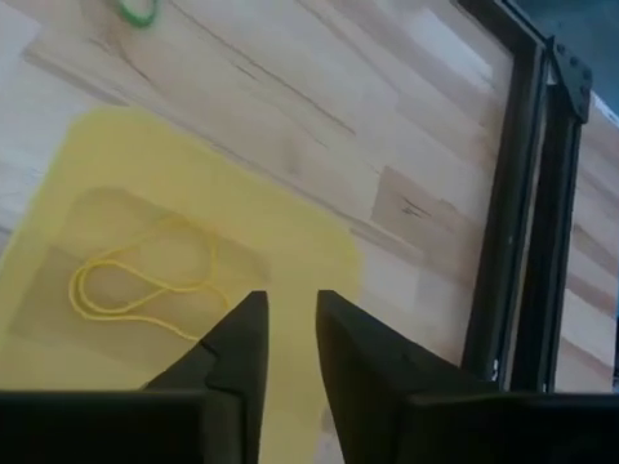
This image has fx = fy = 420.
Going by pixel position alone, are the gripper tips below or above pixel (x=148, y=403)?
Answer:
above
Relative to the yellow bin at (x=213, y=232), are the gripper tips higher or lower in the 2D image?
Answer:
lower
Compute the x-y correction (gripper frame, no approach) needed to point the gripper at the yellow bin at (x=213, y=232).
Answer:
left by 32 millimetres; down by 23 millimetres
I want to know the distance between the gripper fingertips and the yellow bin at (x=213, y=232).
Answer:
approximately 124 millimetres
